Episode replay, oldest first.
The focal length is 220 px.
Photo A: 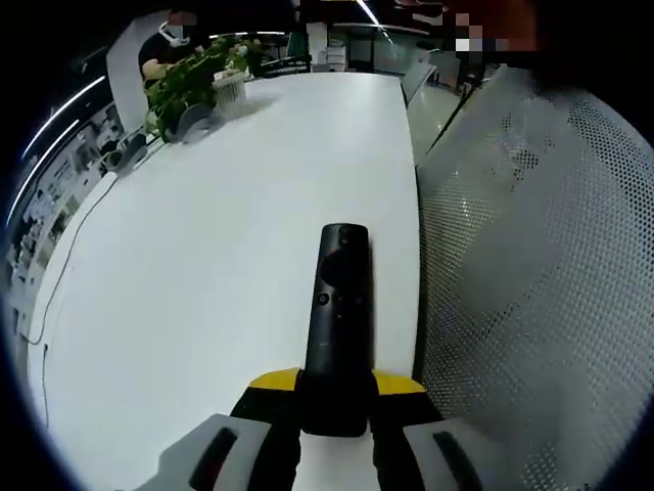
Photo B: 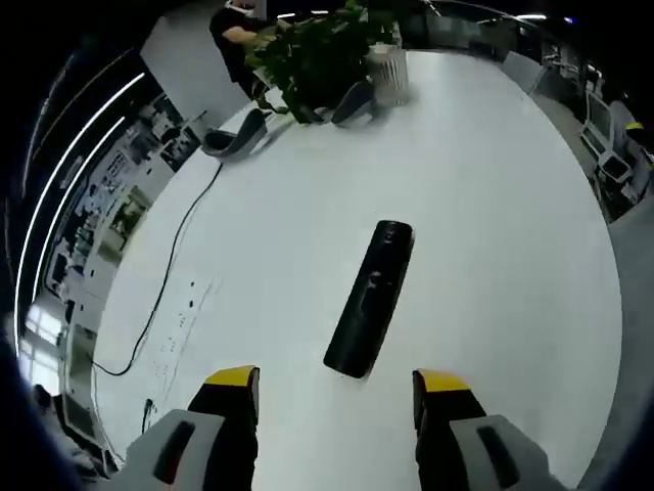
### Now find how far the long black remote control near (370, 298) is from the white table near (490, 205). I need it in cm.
19.7 cm

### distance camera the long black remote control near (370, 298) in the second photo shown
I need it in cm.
19.5 cm

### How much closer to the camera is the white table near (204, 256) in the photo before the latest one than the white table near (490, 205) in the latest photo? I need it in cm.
4.1 cm

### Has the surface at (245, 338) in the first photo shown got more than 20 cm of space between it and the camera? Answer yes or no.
no

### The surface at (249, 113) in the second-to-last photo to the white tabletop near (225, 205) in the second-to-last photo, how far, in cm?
38.8 cm

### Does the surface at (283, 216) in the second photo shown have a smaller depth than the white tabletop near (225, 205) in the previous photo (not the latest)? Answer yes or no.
no

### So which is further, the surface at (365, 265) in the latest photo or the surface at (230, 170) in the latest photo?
the surface at (230, 170) in the latest photo

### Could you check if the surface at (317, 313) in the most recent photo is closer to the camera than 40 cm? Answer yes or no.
yes

